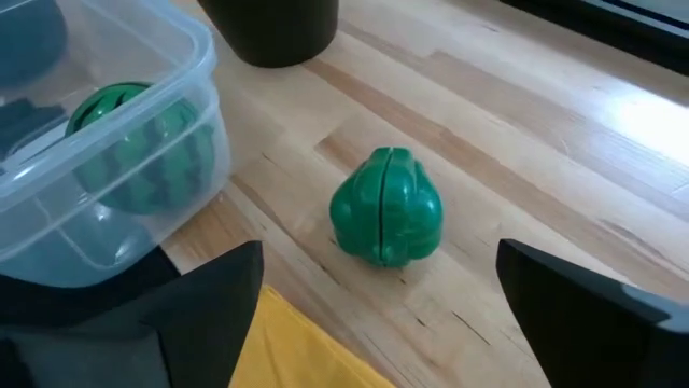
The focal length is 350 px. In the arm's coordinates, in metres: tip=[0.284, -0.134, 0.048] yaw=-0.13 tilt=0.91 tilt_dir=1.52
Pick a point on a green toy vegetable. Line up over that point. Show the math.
Green toy vegetable: at (384, 220)
Spot straight below the gripper: (388, 302)
Offset right in the picture ≈ 0.000 m
Offset up in the picture ≈ 0.021 m
Picture right, in the arm's axes = (cos(yaw), sin(yaw)) = (cos(-0.13), sin(-0.13)) = (0.992, -0.130)
Picture up, in the arm's axes = (-sin(yaw), cos(yaw)) = (0.130, 0.992)
Move = offset right × picture right + offset up × picture up = 0.000 × (0.992, -0.130) + 0.021 × (0.130, 0.992) = (0.003, 0.021) m
Goal = tip + move = (0.284, -0.134) + (0.003, 0.021) = (0.287, -0.113) m
Distance to move = √(0.003² + 0.021²) = 0.021 m
Lined up to begin with (within 0.02 m)? 0.021 ≥ 0.02, so no
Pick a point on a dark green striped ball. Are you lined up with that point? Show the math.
Dark green striped ball: at (131, 151)
Spot straight below the gripper: (388, 302)
Offset right in the picture ≈ -0.089 m
Offset up in the picture ≈ 0.038 m
Picture right, in the arm's axes = (cos(yaw), sin(yaw)) = (cos(-0.13), sin(-0.13)) = (0.992, -0.130)
Picture up, in the arm's axes = (-sin(yaw), cos(yaw)) = (0.130, 0.992)
Move = offset right × picture right + offset up × picture up = -0.089 × (0.992, -0.130) + 0.038 × (0.130, 0.992) = (-0.083, 0.049) m
Goal = tip + move = (0.284, -0.134) + (-0.083, 0.049) = (0.201, -0.085) m
Distance to move = √((-0.083)² + 0.049²) = 0.096 m
Lined up (within 0.02 m)? 0.096 ≥ 0.02, so no
